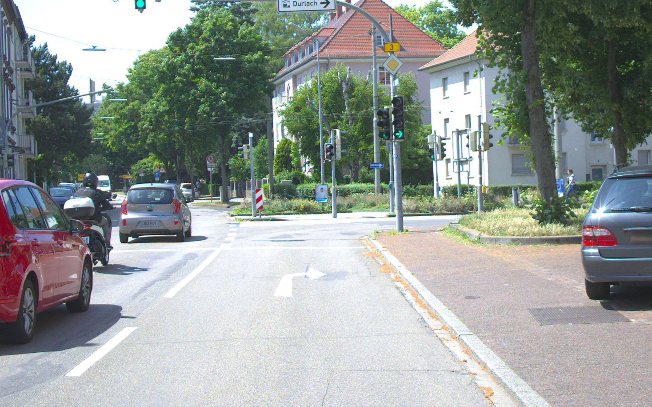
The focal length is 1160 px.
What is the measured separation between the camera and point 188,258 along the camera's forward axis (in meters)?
23.0

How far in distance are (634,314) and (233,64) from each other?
6690cm

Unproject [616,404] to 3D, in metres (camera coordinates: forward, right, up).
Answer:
(7.55, 1.90, -1.33)

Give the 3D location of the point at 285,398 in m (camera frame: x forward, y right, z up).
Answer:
(8.24, -0.27, -1.40)

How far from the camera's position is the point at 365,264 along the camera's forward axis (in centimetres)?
2080

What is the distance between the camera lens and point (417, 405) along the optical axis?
8045 millimetres

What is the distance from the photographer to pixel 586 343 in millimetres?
10326

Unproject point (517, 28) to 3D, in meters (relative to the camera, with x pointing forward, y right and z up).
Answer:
(24.06, 4.00, 3.52)

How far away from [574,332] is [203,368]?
376 centimetres

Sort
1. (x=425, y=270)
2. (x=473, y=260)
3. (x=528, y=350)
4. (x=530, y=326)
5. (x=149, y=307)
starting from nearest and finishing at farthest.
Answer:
(x=528, y=350), (x=530, y=326), (x=149, y=307), (x=425, y=270), (x=473, y=260)

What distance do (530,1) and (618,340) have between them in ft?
46.9

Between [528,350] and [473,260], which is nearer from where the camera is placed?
[528,350]

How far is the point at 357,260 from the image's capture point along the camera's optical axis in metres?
21.7

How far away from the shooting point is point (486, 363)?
9.76 meters

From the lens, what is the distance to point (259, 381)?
29.8 ft

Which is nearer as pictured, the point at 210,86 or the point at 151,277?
the point at 151,277

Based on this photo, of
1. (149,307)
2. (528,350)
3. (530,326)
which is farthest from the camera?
(149,307)

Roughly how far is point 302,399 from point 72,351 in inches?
129

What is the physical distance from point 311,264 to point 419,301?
6268 mm

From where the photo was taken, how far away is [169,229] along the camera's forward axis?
28260 millimetres

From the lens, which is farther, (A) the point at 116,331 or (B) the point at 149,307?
(B) the point at 149,307

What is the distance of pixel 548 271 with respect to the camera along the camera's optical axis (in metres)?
16.8

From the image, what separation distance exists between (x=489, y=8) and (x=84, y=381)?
65.3ft
